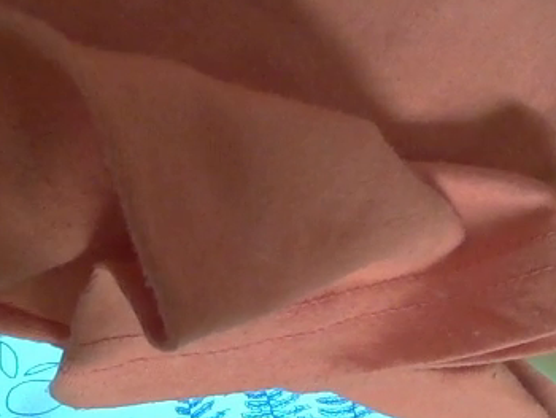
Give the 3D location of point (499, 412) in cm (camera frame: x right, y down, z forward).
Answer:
(6.6, 6.1, 18.8)

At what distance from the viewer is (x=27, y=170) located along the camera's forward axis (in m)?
0.082

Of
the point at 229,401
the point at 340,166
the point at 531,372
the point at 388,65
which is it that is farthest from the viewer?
the point at 531,372

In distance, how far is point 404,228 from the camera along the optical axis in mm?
109

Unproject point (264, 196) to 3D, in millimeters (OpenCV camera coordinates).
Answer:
(-2, -2, 88)

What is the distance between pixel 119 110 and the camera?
2.81 inches

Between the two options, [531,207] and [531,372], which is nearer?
[531,207]

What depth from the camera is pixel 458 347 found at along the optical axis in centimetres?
13.7

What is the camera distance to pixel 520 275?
137 mm

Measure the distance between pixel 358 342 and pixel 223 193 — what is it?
0.069 meters

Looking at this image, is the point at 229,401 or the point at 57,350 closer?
the point at 57,350

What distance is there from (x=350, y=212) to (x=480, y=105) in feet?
0.178

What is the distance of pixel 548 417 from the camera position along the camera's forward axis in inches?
7.93

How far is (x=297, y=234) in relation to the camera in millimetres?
92

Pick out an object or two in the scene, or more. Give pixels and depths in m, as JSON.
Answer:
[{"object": "folded orange hem", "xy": [315, 332], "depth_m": 0.134}]

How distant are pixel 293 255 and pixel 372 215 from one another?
18 mm

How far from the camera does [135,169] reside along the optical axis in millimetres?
72

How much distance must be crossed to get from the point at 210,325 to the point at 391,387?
98mm
